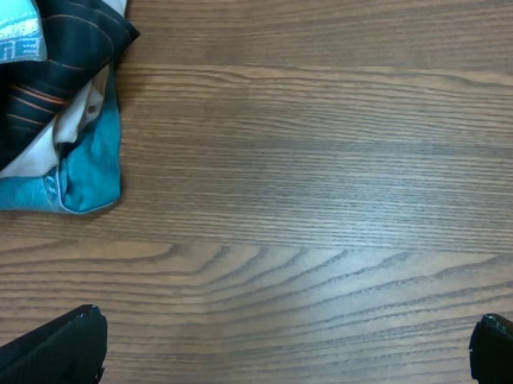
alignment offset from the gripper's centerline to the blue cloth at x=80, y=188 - Left: 16 cm, down: 5 cm.
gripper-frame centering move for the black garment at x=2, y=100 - Left: 17 cm, up: 2 cm.
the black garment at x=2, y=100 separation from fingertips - 24 cm.
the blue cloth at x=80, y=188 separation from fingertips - 25 cm.
